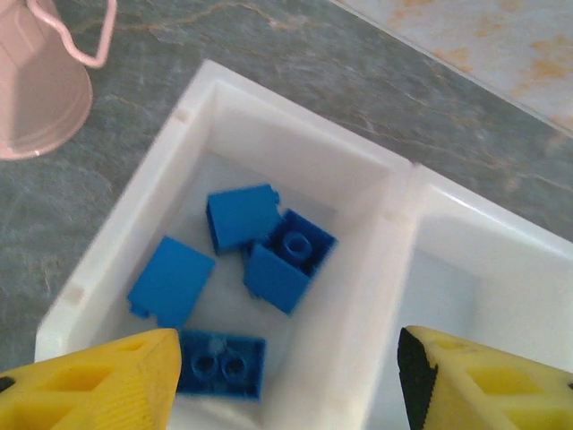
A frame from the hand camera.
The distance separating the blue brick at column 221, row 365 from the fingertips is 10.9cm.
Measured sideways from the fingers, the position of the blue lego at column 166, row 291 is 6.2cm left.
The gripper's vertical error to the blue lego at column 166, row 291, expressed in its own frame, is 4.3cm down.
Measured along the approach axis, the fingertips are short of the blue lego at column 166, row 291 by 7.7cm.
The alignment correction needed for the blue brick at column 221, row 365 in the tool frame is 3.4cm left and 8.1cm down.
